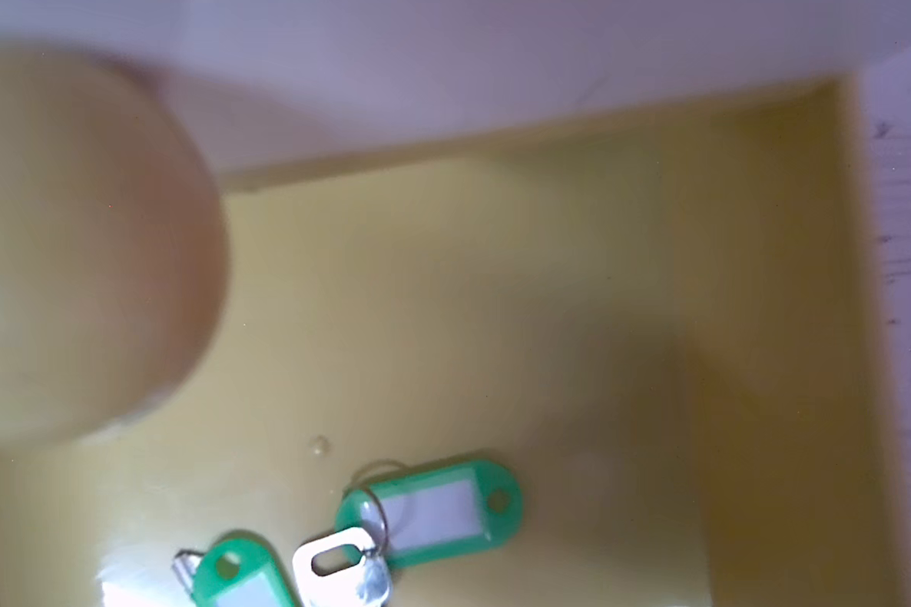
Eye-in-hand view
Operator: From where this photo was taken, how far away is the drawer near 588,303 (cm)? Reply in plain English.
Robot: The drawer near 588,303 is at a depth of 13.3 centimeters.
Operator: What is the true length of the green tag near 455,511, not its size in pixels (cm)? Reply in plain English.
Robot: A ruler laid along the green tag near 455,511 would read about 4.0 centimeters.
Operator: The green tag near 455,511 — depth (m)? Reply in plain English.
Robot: In camera coordinates, the green tag near 455,511 has a depth of 0.133 meters.
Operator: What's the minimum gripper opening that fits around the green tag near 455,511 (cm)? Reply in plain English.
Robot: The real width of the green tag near 455,511 is roughly 2.1 centimeters.
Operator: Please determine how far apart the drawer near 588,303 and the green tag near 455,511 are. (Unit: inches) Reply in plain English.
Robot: The 3D distance between the drawer near 588,303 and the green tag near 455,511 comes to 2.4 inches.
